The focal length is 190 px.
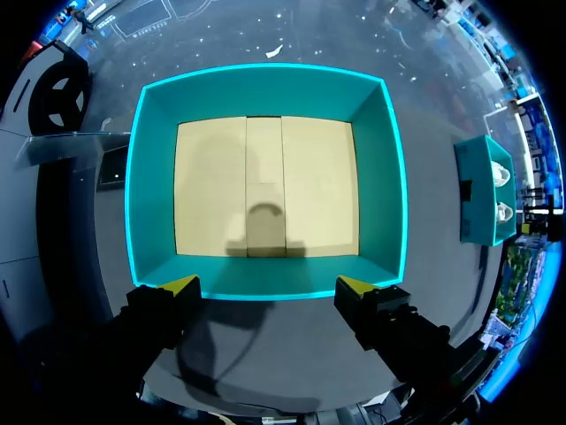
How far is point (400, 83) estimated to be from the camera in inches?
13.30

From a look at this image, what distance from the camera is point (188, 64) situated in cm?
31.7

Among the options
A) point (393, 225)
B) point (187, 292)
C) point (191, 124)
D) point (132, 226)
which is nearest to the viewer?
point (187, 292)

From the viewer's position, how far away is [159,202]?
0.27m

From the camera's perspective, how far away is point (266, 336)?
1.109 feet

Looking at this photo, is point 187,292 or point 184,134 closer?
point 187,292

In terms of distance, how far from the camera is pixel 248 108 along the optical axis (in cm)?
29.6

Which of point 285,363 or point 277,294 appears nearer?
point 277,294

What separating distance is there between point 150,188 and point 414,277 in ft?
1.92

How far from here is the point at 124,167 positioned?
31.9cm

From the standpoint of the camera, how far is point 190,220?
326 mm

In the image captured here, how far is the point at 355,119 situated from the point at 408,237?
0.28 meters

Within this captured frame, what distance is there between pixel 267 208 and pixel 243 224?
51 mm

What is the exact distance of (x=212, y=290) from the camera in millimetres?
200

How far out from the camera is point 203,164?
0.32 meters

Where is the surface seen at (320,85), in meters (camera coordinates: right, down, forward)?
(0.067, -0.191, 0.232)

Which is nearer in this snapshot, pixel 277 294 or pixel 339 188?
pixel 277 294

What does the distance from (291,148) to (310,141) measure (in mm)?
40

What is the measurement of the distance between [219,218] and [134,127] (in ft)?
0.71

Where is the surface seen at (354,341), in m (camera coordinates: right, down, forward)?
(0.189, 0.315, 0.347)

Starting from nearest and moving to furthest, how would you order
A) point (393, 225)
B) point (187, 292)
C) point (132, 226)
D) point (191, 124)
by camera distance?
point (187, 292) → point (132, 226) → point (393, 225) → point (191, 124)

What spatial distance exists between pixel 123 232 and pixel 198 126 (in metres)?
0.29

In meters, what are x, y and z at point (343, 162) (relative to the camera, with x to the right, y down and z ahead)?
(0.128, -0.094, 0.334)
